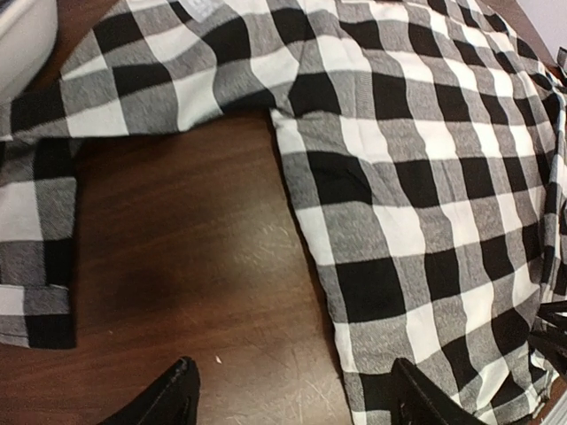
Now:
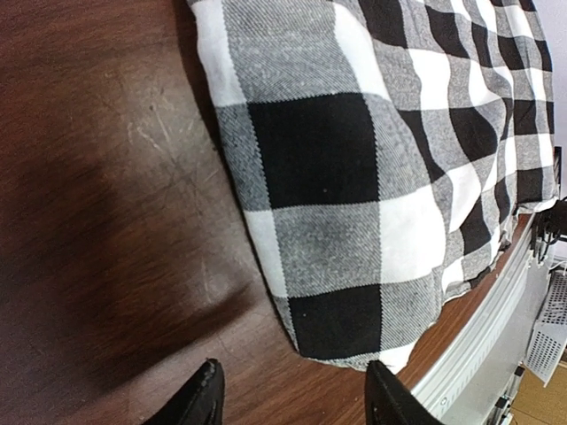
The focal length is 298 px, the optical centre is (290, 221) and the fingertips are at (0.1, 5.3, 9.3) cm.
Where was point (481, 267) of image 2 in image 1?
[517, 415]
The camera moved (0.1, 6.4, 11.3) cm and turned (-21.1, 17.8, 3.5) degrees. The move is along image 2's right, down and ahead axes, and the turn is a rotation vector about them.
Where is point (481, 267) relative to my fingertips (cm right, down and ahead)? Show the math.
Same point in image 1: (517, 415)
Lens distortion: too large to triangulate
Estimated depth ≈ 20.6 cm
Right of the camera ≈ 15.4 cm
Down from the camera ≈ 3.7 cm
Offset = (right, down, depth) − fingertips = (15.4, 3.7, 20.6) − (0.1, 5.3, 9.3) = (15.3, -1.6, 11.3) cm
If I closed now, would that point be between the fingertips? no
